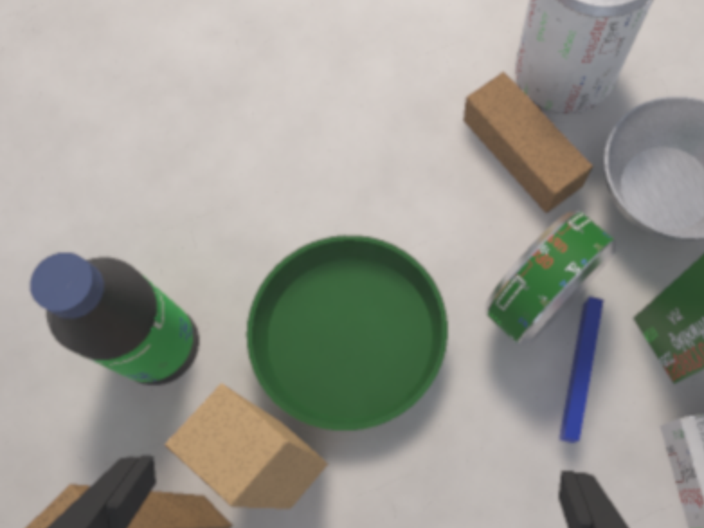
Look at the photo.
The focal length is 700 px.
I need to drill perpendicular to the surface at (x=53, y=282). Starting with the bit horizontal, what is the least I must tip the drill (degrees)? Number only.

90

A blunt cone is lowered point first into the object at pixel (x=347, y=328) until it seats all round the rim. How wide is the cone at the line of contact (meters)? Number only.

0.120

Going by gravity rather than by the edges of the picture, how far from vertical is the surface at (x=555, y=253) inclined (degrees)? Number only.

87

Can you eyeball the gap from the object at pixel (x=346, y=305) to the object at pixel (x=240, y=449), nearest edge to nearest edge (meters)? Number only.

0.007

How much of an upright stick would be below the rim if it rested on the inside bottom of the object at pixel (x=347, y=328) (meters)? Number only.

0.019

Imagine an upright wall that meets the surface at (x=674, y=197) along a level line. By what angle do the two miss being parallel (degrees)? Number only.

90

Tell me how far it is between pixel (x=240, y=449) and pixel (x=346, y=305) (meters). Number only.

0.178

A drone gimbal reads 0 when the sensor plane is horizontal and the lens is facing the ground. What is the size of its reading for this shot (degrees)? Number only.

21

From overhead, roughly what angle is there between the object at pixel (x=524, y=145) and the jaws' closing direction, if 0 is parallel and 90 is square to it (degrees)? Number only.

51

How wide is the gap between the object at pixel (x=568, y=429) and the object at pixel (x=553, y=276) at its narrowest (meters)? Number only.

0.006

